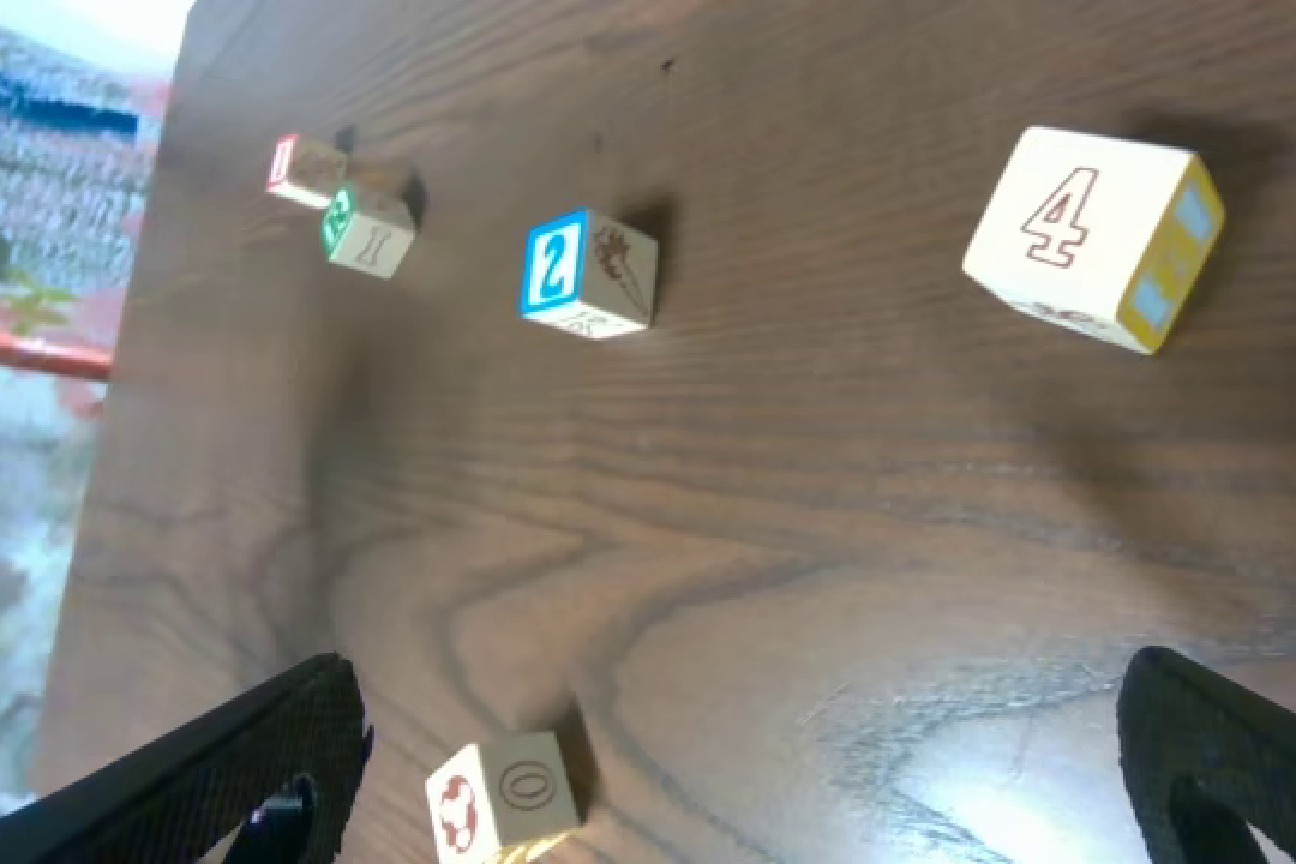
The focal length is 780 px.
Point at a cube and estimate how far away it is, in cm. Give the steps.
Position in the image: (1102, 219)
Edges: (998, 182), (1197, 272)
Size in the image = sqrt((1197 - 998)**2 + (272 - 182)**2) = 218 px
Physical size ~ 4.0 cm
Depth = focal length * physical size / size in the image = 780 * 4.0 / 218 = 14.3 cm
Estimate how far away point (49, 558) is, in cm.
94.6
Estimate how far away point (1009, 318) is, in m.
0.172
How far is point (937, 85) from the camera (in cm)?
19.4
